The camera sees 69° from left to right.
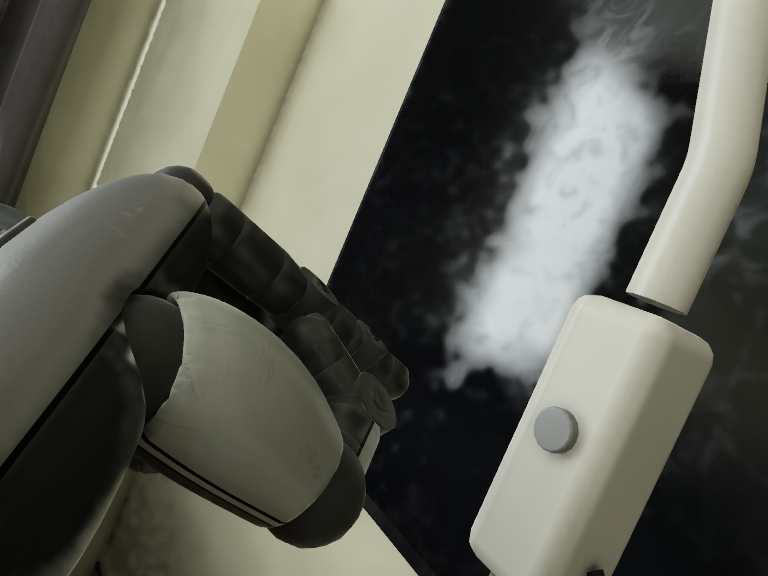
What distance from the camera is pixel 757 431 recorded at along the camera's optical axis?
13.44 inches

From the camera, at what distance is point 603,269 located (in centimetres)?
45.4

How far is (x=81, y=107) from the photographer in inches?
92.45

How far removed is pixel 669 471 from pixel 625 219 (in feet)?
0.640

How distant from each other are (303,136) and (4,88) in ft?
5.359

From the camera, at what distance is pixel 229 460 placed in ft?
0.253

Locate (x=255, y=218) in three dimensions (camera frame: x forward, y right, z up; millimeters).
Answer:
(1213, -280, 151)

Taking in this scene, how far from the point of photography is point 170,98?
1.627 m

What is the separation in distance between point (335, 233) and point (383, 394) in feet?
2.666

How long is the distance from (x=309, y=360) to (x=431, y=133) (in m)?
0.616

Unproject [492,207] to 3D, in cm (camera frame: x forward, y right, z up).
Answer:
(57.4, 11.2, 8.3)

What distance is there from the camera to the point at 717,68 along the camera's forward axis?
0.657 feet

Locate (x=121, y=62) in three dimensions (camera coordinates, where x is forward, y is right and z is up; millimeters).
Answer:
(2377, -1121, 963)

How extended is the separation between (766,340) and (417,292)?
0.345 metres

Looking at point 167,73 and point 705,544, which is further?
point 167,73

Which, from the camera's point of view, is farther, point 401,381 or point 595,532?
point 595,532

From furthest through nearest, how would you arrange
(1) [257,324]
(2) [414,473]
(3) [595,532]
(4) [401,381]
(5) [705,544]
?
1. (2) [414,473]
2. (5) [705,544]
3. (3) [595,532]
4. (4) [401,381]
5. (1) [257,324]

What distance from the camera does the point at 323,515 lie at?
89 mm

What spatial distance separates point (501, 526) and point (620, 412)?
0.061 metres

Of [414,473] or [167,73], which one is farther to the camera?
[167,73]

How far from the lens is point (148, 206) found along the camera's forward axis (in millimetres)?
90

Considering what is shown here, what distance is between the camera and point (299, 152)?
3.712 ft

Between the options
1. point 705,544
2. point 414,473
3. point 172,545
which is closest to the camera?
point 705,544
